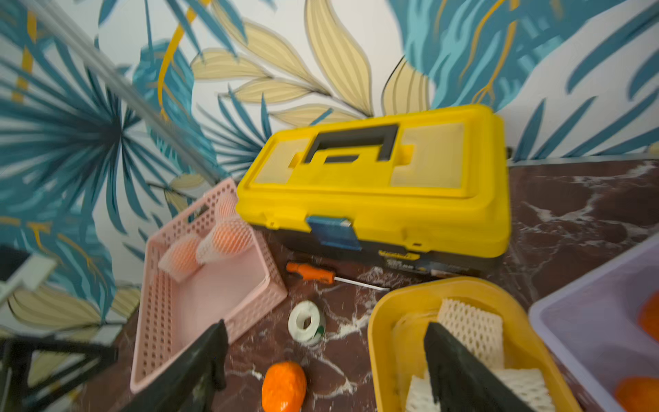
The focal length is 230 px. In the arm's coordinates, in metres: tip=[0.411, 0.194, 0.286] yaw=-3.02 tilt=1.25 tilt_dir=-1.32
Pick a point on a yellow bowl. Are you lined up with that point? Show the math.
Yellow bowl: pixel (403, 312)
Spot straight below the gripper: (405, 406)
Gap right in the picture ≈ 0.021 m
Gap up in the picture ≈ 0.091 m
Picture right, in the arm's axes = (cos(yaw), sin(yaw)) = (cos(-3.02), sin(-3.02)) = (-0.993, -0.121)
Picture up, in the arm's axes = (-sin(yaw), cos(yaw)) = (0.121, -0.993)
Move = gap right × picture right + gap up × picture up = 0.021 × (-0.993, -0.121) + 0.091 × (0.121, -0.993) = (-0.010, -0.093) m
Target = tip + move = (0.411, 0.194) + (-0.010, -0.093) = (0.401, 0.101) m
Distance to move = √((-0.010)² + (-0.093)²) = 0.094 m
Lined up (within 0.02 m)? 0.094 ≥ 0.02, so no
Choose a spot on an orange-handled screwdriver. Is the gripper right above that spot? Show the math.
Orange-handled screwdriver: pixel (312, 273)
Spot straight below the gripper: (405, 406)
Gap right in the picture ≈ -0.117 m
Gap up in the picture ≈ 0.169 m
Picture right, in the arm's axes = (cos(yaw), sin(yaw)) = (cos(-3.02), sin(-3.02)) = (-0.993, -0.121)
Picture up, in the arm's axes = (-sin(yaw), cos(yaw)) = (0.121, -0.993)
Move = gap right × picture right + gap up × picture up = -0.117 × (-0.993, -0.121) + 0.169 × (0.121, -0.993) = (0.137, -0.154) m
Target = tip + move = (0.411, 0.194) + (0.137, -0.154) = (0.548, 0.040) m
Distance to move = √(0.137² + (-0.154)²) = 0.206 m
Lined up (within 0.02 m)? 0.206 ≥ 0.02, so no
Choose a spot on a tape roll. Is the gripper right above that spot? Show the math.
Tape roll: pixel (305, 312)
Spot straight below the gripper: (405, 406)
Gap right in the picture ≈ -0.127 m
Gap up in the picture ≈ 0.109 m
Picture right, in the arm's axes = (cos(yaw), sin(yaw)) = (cos(-3.02), sin(-3.02)) = (-0.993, -0.121)
Picture up, in the arm's axes = (-sin(yaw), cos(yaw)) = (0.121, -0.993)
Move = gap right × picture right + gap up × picture up = -0.127 × (-0.993, -0.121) + 0.109 × (0.121, -0.993) = (0.139, -0.093) m
Target = tip + move = (0.411, 0.194) + (0.139, -0.093) = (0.550, 0.101) m
Distance to move = √(0.139² + (-0.093)²) = 0.167 m
Lined up (within 0.02 m)? 0.167 ≥ 0.02, so no
